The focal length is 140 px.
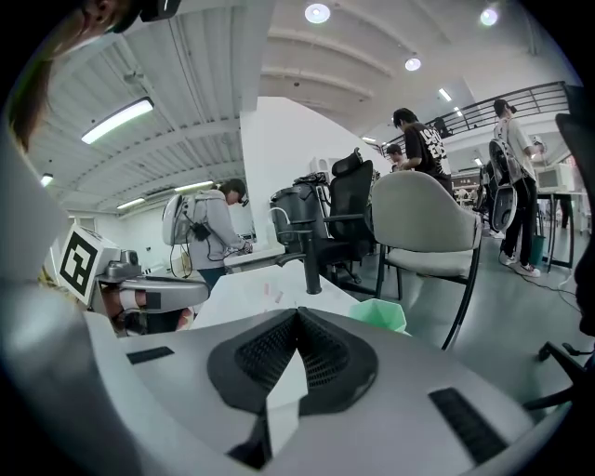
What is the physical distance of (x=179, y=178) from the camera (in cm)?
312.0

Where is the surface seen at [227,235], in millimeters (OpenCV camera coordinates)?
(-537, -15, 1002)

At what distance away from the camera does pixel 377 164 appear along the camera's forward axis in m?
3.696

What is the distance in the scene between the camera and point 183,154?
2.412 metres

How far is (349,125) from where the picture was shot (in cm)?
473.1

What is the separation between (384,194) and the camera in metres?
0.477

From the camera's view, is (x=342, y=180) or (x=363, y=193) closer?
(x=363, y=193)

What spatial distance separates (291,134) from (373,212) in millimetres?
3097

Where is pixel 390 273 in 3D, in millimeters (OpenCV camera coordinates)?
(889, 351, 1199)

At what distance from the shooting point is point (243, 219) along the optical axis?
4787 millimetres

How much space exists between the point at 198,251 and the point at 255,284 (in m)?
0.750

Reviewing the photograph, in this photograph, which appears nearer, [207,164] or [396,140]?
[207,164]

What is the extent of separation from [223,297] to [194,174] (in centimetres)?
436.5

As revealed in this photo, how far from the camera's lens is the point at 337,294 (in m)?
0.354

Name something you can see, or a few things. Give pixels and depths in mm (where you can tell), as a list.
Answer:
- grey chair [428,228]: 367 mm
- green container [381,316]

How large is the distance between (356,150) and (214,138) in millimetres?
2913

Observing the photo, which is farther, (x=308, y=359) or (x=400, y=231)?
(x=400, y=231)

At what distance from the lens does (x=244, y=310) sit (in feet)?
1.164
